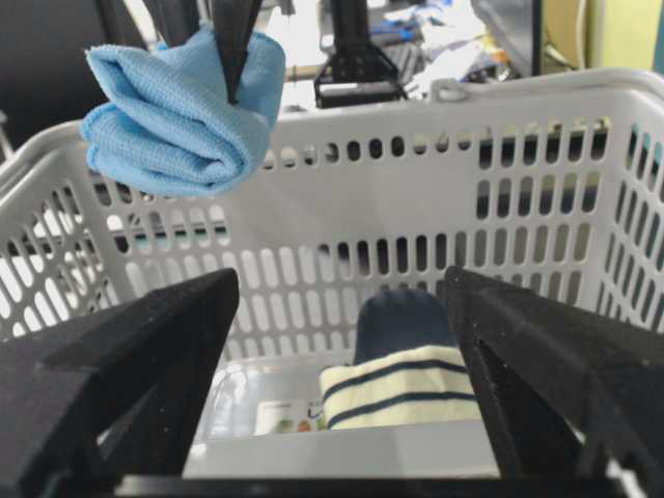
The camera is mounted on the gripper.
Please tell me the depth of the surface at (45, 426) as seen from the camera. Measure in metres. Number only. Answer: 0.080
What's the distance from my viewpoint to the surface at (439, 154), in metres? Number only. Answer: 0.389
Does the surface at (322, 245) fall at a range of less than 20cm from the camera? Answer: Nope
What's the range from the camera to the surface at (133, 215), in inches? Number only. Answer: 16.3
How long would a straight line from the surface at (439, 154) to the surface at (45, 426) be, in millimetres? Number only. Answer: 334
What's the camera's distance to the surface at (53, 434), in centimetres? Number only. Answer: 8.0
